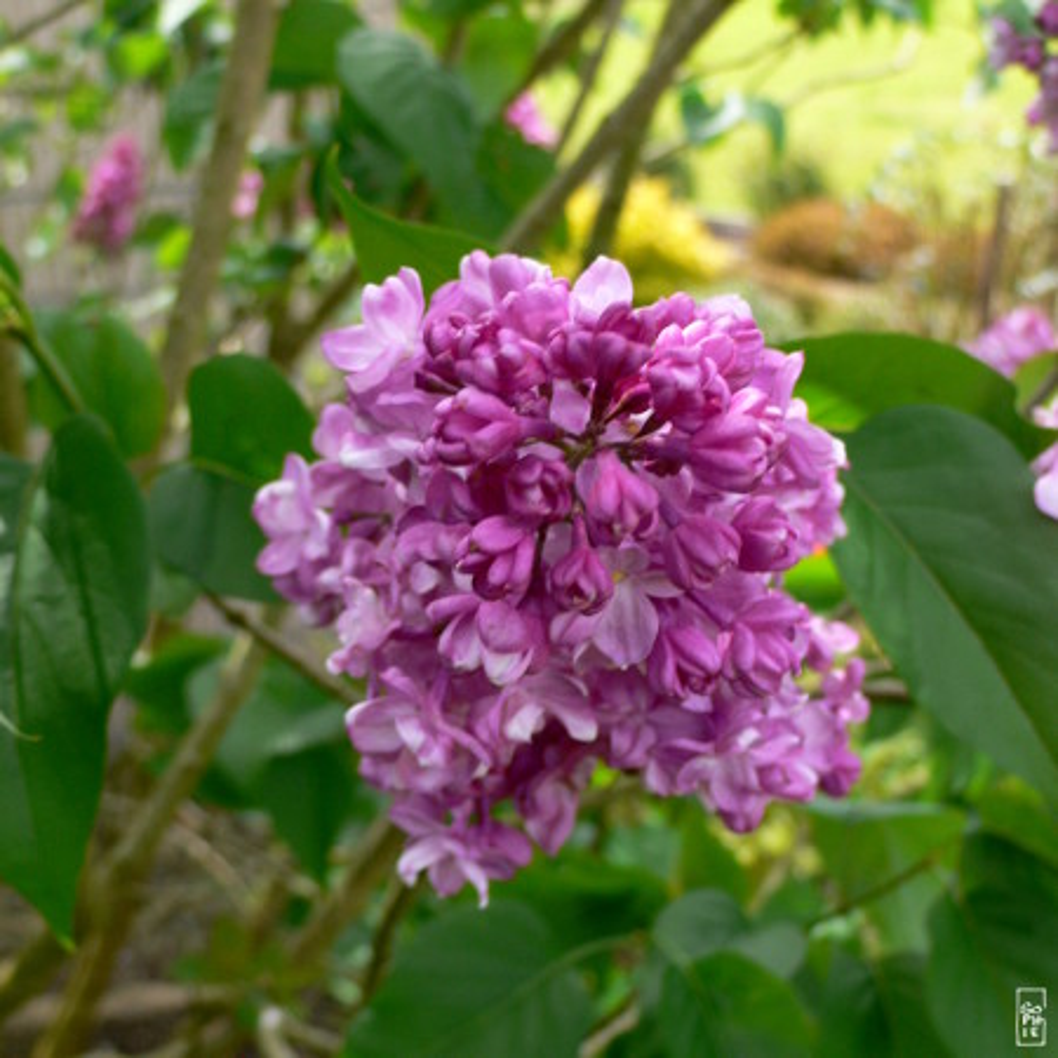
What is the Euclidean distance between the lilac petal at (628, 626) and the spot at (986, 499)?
About 7.3 cm
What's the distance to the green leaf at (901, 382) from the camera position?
About 34.8 cm
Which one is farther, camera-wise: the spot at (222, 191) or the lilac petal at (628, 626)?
The spot at (222, 191)
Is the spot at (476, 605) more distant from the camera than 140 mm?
Yes
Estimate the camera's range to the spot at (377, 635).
About 30.6 cm
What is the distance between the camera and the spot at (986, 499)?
About 32.7 cm
